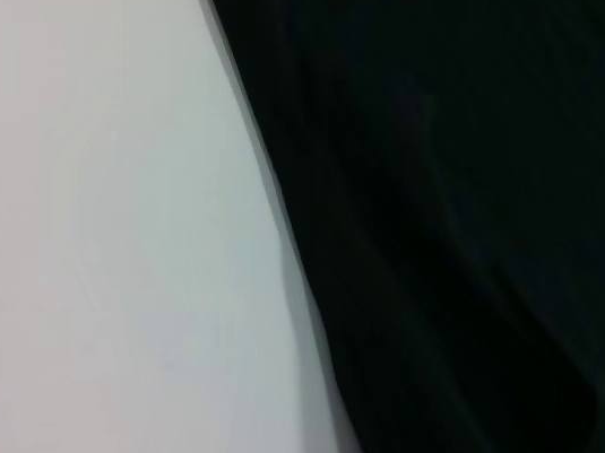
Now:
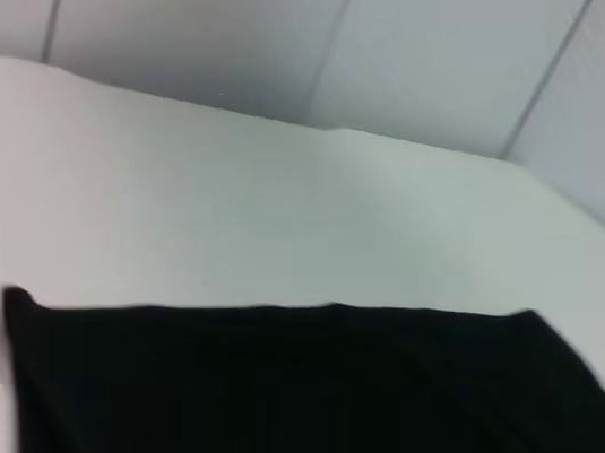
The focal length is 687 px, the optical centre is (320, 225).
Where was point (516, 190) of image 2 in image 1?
out of view
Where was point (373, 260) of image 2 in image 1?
out of view
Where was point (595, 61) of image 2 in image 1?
out of view
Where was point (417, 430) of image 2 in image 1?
out of view
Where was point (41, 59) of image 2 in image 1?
out of view
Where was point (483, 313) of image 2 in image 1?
out of view
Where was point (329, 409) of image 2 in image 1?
out of view
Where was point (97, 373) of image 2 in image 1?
out of view
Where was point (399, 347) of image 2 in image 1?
out of view
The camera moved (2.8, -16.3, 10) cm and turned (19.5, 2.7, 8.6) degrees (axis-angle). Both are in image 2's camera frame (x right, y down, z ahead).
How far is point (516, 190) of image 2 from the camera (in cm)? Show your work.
In image 1: out of view, so can't triangulate
Estimated depth ≈ 105.1 cm
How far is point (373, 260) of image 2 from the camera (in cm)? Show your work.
In image 1: out of view, so can't triangulate
Estimated depth ≈ 66.8 cm
